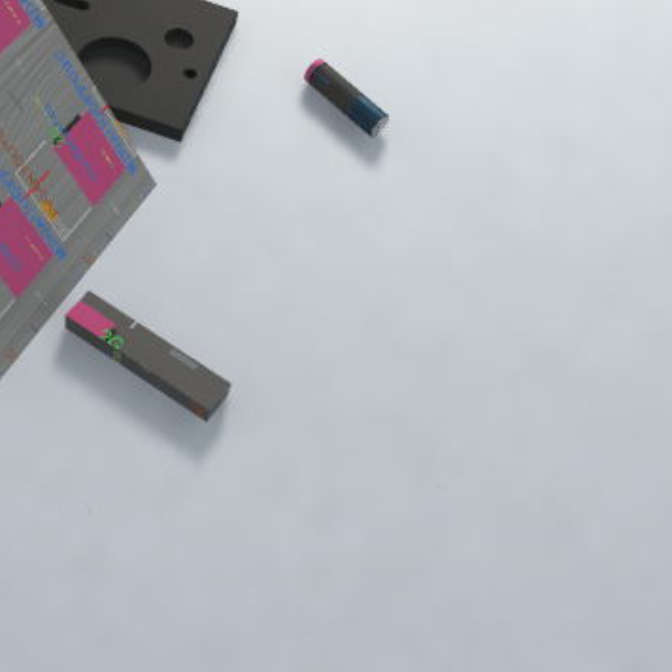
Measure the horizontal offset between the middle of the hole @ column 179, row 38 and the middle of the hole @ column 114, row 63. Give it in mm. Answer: 40
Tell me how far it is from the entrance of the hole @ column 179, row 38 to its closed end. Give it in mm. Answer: 5
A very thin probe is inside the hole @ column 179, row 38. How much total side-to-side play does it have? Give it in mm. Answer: 16
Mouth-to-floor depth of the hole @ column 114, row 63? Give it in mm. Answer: 7
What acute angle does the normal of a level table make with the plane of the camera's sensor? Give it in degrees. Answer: 55
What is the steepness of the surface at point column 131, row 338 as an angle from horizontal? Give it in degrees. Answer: 0
